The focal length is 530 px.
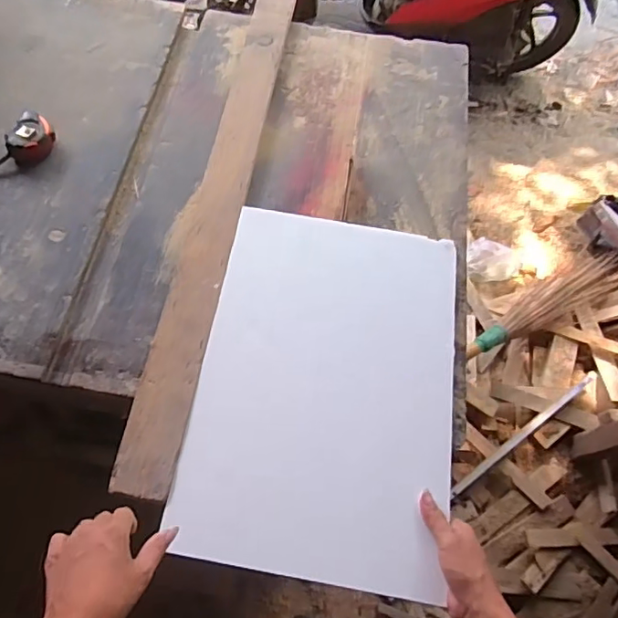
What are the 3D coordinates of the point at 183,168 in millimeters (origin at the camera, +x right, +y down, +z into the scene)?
(-210, -234, 867)

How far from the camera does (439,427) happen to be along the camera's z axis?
693 mm

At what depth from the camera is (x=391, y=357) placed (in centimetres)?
73.3

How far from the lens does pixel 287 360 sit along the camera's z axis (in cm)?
72.8

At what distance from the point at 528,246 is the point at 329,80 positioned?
1213mm

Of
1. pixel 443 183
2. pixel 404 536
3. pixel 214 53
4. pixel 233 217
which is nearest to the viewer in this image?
pixel 404 536

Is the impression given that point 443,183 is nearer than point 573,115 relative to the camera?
Yes

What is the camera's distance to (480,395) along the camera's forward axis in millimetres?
1595

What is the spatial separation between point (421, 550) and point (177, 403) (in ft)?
1.135

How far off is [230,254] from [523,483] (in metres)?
1.188

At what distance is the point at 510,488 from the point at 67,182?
1.373m

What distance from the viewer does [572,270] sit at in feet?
6.262

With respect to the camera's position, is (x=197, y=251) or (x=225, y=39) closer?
(x=197, y=251)

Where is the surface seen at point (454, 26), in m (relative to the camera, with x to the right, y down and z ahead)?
(0.573, -1.126, 2.135)

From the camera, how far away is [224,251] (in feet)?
2.545

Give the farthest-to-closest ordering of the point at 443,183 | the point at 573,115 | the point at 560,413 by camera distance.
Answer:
the point at 573,115 > the point at 560,413 > the point at 443,183

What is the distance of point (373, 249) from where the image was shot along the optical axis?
0.803 meters

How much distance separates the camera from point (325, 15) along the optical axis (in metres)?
2.223

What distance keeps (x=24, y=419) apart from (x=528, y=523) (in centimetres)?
129.8

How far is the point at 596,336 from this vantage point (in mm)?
1744

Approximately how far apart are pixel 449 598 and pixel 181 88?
901 mm

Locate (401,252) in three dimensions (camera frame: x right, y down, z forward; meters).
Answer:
(0.137, -0.085, 0.803)

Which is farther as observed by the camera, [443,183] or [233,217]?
[443,183]
